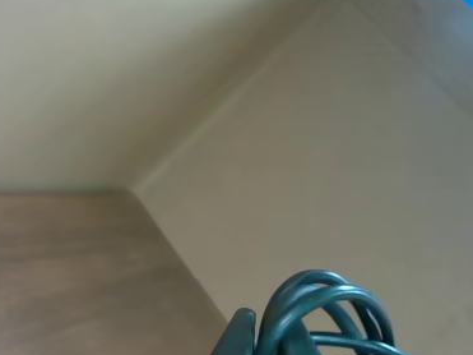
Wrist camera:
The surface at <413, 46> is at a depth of seventy-nine centimetres.
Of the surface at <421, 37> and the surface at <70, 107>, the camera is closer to the surface at <70, 107>.
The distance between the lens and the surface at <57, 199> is seventy-nine centimetres.
